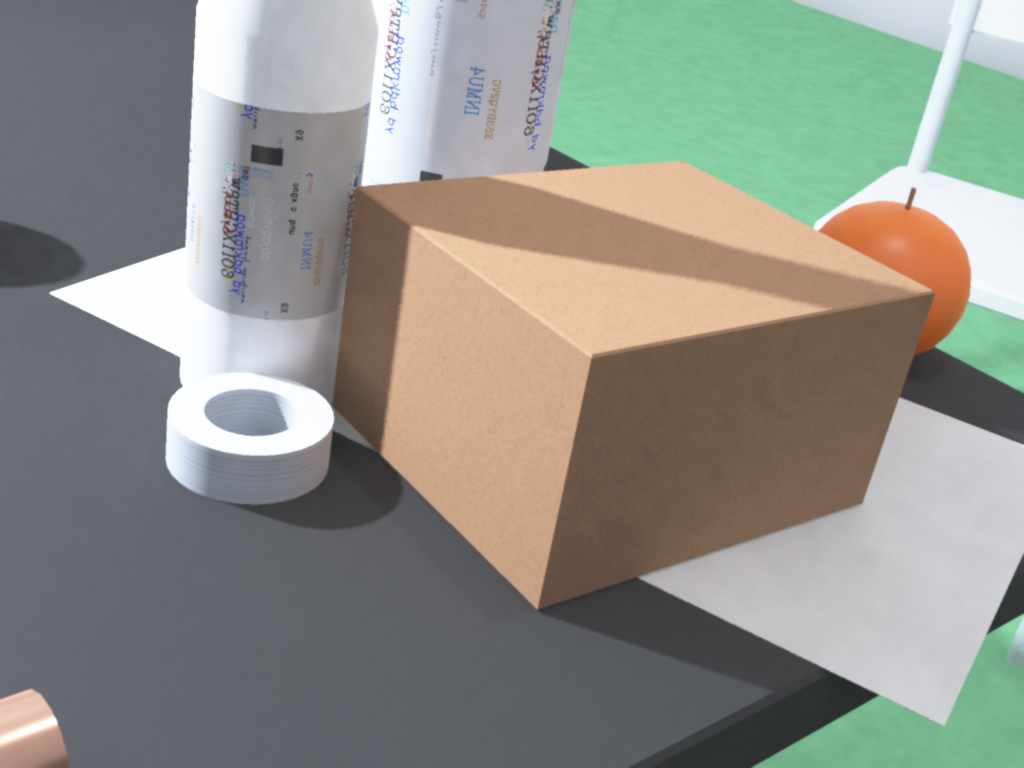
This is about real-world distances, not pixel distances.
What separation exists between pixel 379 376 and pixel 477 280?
0.07 meters

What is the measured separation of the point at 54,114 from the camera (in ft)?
2.35

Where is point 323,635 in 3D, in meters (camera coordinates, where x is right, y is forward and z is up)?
(-0.054, 0.363, -0.072)

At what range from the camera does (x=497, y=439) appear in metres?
0.39

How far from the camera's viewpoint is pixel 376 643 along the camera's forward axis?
36.4 centimetres

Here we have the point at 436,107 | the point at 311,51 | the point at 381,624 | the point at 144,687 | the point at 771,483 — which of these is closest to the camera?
the point at 144,687

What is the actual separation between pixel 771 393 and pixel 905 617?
0.09 metres

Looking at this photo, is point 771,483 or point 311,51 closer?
point 311,51

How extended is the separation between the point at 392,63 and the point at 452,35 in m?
0.03

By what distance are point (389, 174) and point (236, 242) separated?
0.425 feet

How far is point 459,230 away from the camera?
41.4 centimetres

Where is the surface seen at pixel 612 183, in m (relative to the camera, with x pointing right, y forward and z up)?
(0.038, 0.483, 0.076)

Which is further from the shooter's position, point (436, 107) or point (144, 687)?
point (436, 107)

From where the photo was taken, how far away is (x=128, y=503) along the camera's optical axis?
0.40 metres

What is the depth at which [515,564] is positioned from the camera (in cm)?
39.4

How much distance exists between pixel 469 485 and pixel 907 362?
0.16 m

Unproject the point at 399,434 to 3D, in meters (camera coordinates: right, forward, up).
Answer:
(-0.039, 0.439, -0.017)

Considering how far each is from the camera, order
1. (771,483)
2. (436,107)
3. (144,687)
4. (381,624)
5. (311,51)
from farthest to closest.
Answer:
(436,107), (771,483), (311,51), (381,624), (144,687)

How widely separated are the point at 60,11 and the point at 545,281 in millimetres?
663

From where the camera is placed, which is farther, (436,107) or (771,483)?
(436,107)

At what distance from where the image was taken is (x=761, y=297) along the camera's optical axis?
1.330ft

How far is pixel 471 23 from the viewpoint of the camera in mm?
510

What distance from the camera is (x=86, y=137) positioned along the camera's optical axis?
0.69 m
